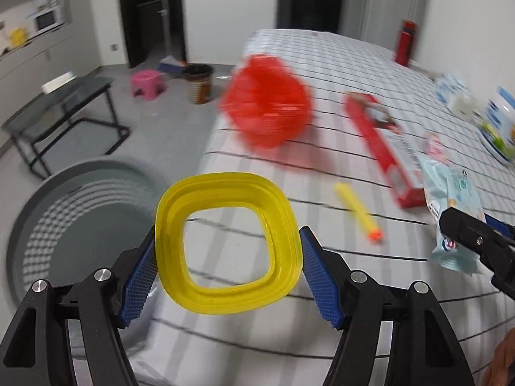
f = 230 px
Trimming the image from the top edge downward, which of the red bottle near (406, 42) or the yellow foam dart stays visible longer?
the yellow foam dart

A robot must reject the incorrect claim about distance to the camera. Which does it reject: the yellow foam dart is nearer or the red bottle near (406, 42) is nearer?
the red bottle is nearer

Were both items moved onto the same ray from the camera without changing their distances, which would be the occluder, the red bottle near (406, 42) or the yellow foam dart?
the yellow foam dart

